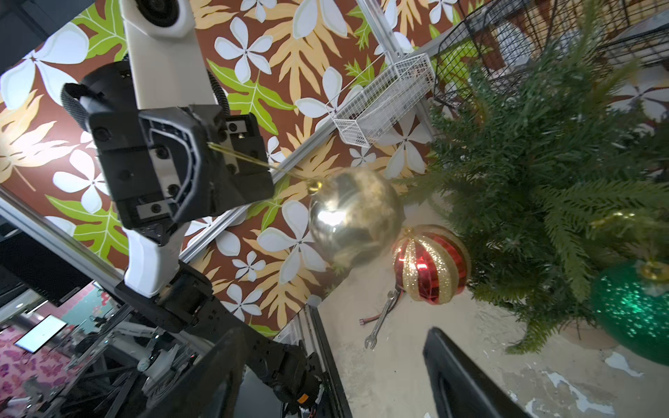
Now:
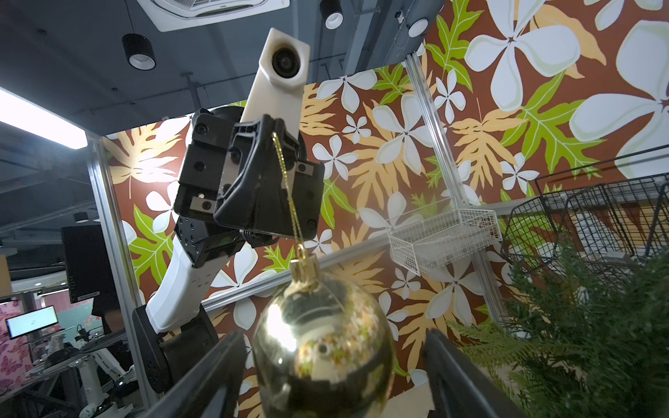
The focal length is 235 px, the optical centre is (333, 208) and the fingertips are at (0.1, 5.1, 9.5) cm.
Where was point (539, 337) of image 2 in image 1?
[459, 162]
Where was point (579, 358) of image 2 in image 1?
[483, 167]
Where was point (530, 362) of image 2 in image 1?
[454, 184]
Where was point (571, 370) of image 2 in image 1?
[480, 178]
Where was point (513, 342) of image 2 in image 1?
[440, 175]
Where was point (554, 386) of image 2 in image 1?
[470, 194]
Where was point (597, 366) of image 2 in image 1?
[492, 168]
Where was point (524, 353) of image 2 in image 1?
[447, 180]
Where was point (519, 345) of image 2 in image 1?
[441, 176]
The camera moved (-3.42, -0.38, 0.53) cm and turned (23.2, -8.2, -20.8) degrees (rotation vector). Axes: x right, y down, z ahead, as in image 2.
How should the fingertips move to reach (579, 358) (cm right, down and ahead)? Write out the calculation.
Match in image 1: (483, 167)
Lens distortion: small
With the camera's turn undone = (483, 167) rotated by (-23.2, 8.2, 20.8) degrees = (534, 337)
Parallax in x = 534 - 579 = -45 px
Pixels from centre = 534 - 333 = 201 px
Depth = (focal length * move right - pixels from centre * move ahead) / parallax = (235 * (-3.42) - 201 * 0.53) / (-45) = (-803.7 - 106.53) / (-45) = -910.23 / (-45) = 20.2 cm
Right of the camera: about 21.3 cm
Down from the camera: about 12.1 cm
From the fingertips = (right, down, depth) - fingertips = (21.3, 12.1, 20.2) - (0.1, 5.1, 9.5) = (21.2, 7.0, 10.7) cm
Between the fingers? no
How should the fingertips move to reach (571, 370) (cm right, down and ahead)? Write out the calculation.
Match in image 1: (480, 178)
Lens distortion: small
With the camera's turn undone = (480, 178) rotated by (-23.2, 8.2, 20.8) degrees = (529, 350)
Parallax in x = 529 - 571 = -42 px
Pixels from centre = 529 - 333 = 196 px
Depth = (focal length * move right - pixels from centre * move ahead) / parallax = (235 * (-3.42) - 196 * 0.53) / (-42) = (-803.7 - 103.88) / (-42) = -907.58 / (-42) = 21.6 cm
Right of the camera: about 22.0 cm
Down from the camera: about 14.0 cm
From the fingertips = (right, down, depth) - fingertips = (22.0, 14.0, 21.6) - (0.1, 5.1, 9.5) = (21.9, 8.9, 12.1) cm
Between the fingers? no
